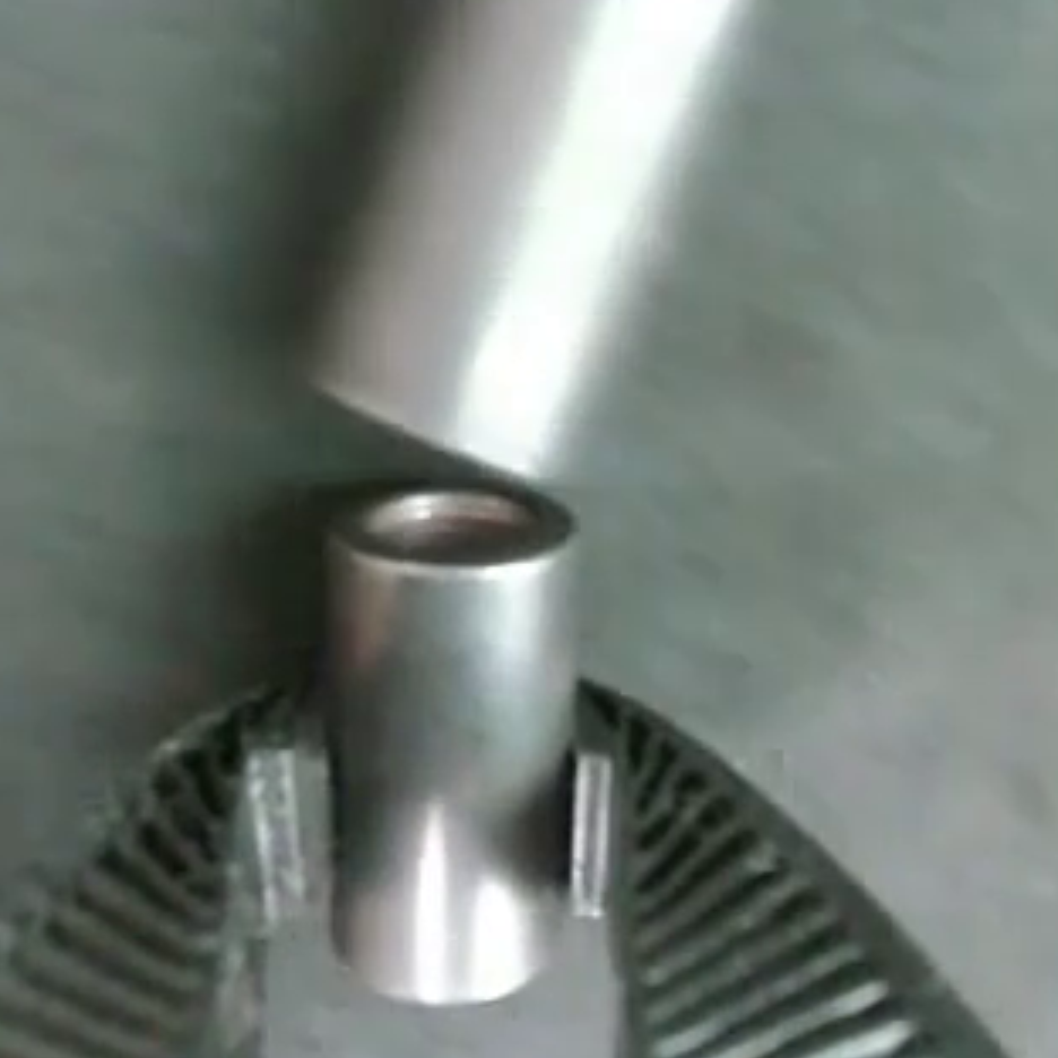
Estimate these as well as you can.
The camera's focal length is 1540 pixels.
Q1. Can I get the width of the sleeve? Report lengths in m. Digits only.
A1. 0.019

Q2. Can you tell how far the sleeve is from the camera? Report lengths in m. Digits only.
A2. 0.113

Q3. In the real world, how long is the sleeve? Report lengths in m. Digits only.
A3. 0.040

